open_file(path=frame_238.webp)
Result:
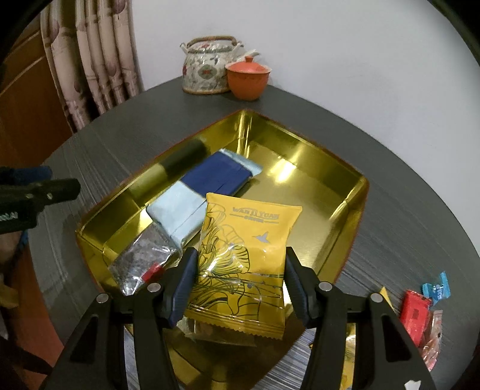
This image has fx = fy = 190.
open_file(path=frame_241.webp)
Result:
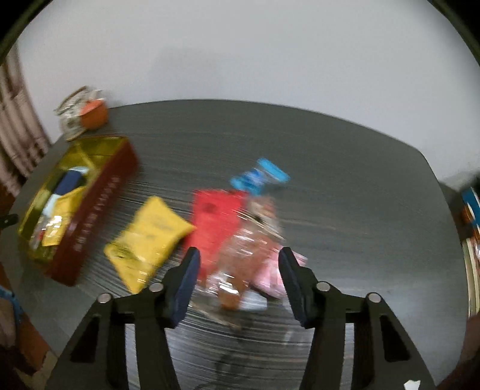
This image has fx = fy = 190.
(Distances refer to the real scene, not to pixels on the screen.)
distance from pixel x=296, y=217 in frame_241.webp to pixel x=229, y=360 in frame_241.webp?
17.4 cm

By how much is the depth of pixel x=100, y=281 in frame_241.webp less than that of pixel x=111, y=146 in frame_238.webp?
8.1 cm

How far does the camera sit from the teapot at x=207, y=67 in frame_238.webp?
29.1 cm

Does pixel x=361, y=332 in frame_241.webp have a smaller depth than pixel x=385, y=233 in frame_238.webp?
yep

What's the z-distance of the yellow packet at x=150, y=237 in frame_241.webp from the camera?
17.5 cm

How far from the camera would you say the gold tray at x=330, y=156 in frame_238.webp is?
18.0 cm

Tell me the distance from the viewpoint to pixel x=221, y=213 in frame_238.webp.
11.6 cm

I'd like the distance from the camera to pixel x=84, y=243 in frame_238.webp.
11.4 cm

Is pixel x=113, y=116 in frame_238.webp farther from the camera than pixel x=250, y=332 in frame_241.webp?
yep

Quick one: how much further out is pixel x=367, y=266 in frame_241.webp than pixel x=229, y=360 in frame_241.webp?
4.8 cm

